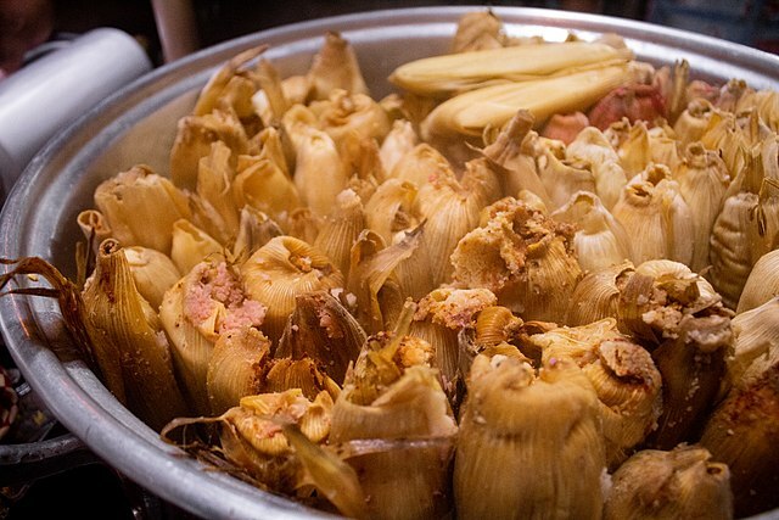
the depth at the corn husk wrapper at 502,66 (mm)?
around 670 mm
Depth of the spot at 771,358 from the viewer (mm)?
around 465 mm
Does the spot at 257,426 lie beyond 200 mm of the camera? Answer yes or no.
yes
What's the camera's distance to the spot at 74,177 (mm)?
around 607 mm
